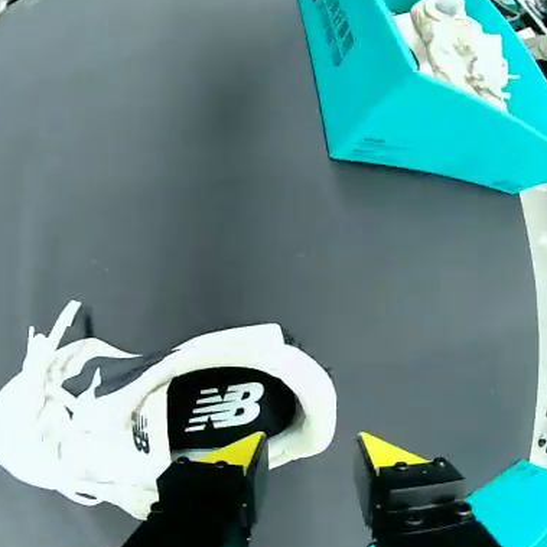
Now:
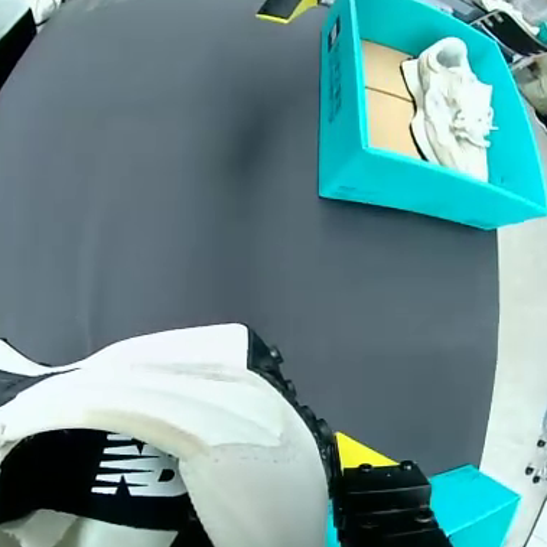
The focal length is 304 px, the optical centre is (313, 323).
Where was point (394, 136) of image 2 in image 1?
hidden
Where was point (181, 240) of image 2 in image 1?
[145, 233]
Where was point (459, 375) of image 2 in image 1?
[508, 363]
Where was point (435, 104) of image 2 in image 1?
[444, 54]
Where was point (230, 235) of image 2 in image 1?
[215, 218]
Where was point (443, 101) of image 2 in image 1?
[454, 50]
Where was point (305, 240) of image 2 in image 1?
[319, 215]
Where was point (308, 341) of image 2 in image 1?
[342, 352]
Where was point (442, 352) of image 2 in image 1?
[490, 340]
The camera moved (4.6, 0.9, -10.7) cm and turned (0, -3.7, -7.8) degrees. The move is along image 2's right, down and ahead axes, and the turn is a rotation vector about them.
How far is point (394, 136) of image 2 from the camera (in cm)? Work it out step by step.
In image 1: hidden, so can't triangulate
Estimated depth ≈ 38.5 cm
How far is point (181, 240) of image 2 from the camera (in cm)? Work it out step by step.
In image 1: (145, 233)
Lens distortion: too large to triangulate
Estimated depth ≈ 32.7 cm
